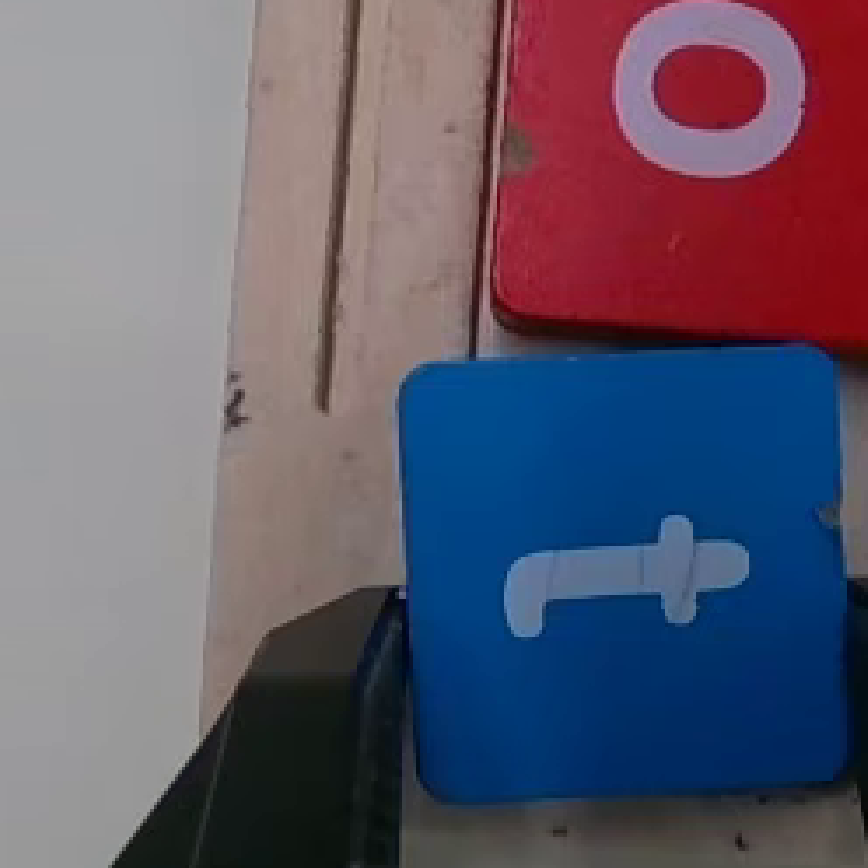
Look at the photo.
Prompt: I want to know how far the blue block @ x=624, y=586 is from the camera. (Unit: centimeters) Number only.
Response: 9.0

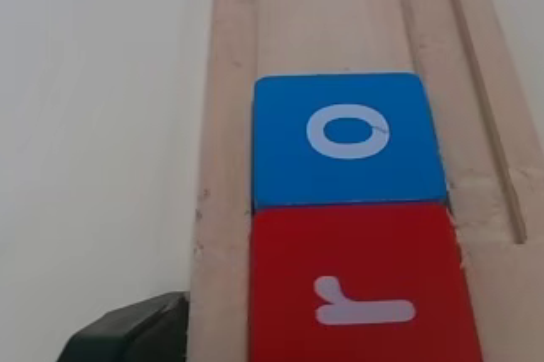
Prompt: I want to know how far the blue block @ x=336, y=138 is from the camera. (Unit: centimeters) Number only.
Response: 10.8

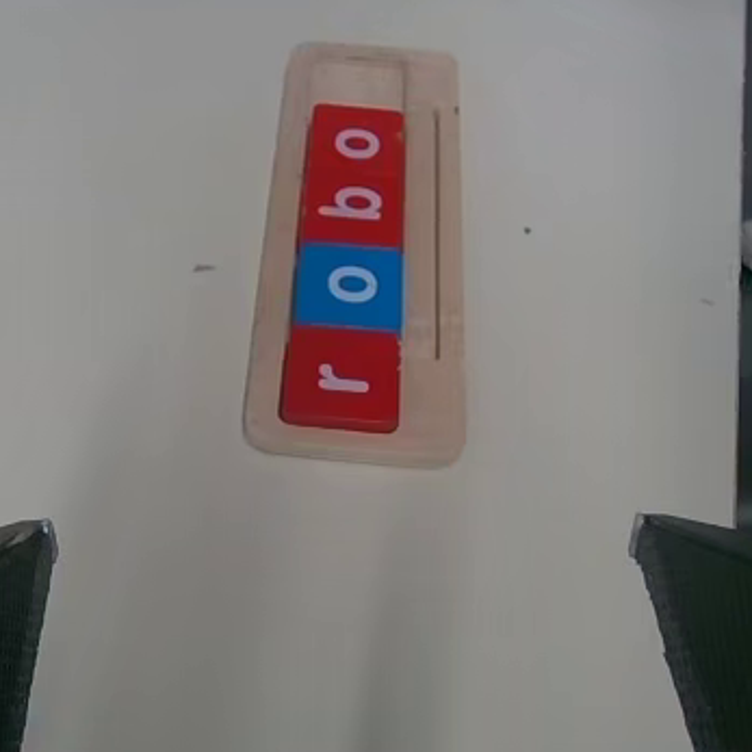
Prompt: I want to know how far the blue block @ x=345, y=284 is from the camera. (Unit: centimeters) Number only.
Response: 26.0

